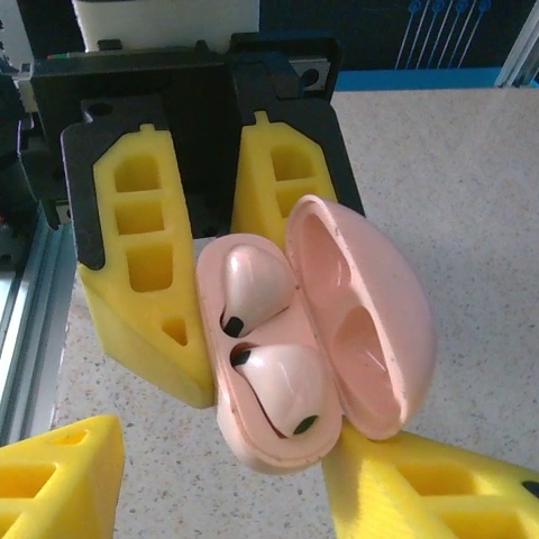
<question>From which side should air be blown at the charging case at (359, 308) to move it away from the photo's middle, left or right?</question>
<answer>left</answer>
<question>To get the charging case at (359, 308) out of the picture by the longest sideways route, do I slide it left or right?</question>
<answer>left</answer>
